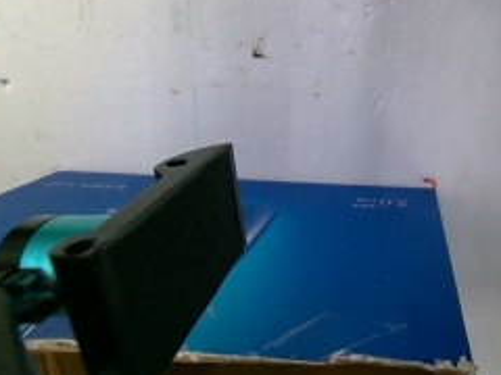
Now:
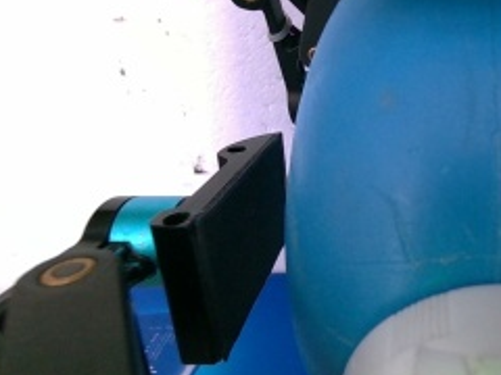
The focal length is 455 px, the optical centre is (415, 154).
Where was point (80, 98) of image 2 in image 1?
out of view
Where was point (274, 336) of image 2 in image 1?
[337, 228]
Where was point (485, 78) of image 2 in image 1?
out of view
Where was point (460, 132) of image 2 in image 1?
out of view
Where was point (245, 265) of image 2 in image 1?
on the gripper
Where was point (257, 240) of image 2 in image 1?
on the gripper
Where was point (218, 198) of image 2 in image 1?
on the gripper
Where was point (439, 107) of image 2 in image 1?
out of view
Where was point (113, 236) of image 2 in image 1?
on the gripper
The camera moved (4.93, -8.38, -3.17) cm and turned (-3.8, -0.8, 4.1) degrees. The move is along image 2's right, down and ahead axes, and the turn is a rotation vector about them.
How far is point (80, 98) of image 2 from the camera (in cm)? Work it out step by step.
In image 1: out of view, so can't triangulate
Estimated depth ~ 28.6 cm
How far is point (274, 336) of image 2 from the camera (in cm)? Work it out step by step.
In image 1: (337, 228)
Lens distortion: small
Without the rotation = (337, 228) rotated by (3.8, 0.8, -4.1) degrees = (349, 202)
Shift in y = 202 - 336 = -134 px
Pixels from centre = 202 - 154 = 48 px
Depth = (focal length * move down - pixels from centre * move ahead) / shift = (455 * (-8.38) - 48 * (-3.17)) / (-134) = (-3812.9 - (-152.16)) / (-134) = -3660.74 / (-134) = 27.3 cm
